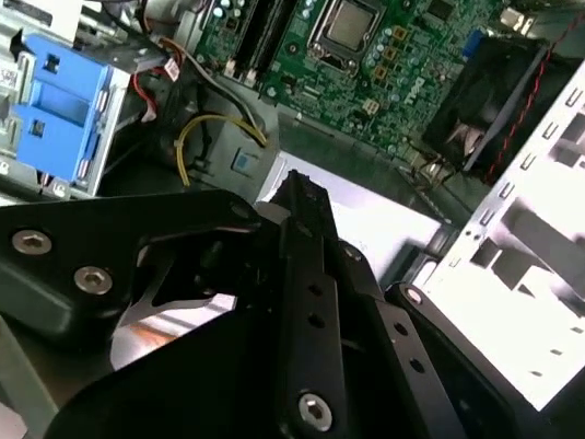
The distance between the lens and the surface at [104, 383] is 2.5 inches.
Looking through the camera, the surface at [162, 223] is about 3.8 inches away.
The surface at [584, 396] sits deeper in the scene than the surface at [33, 46], by 55.3 inches.
A straight line from the surface at [104, 383] to the surface at [45, 131] would be 10.1 inches long.
The segment joining the surface at [483, 226] and the surface at [162, 223] has a length of 10.3 inches.
The real-world distance between the surface at [435, 59] and the surface at [33, 46] is approximately 13.0 inches.
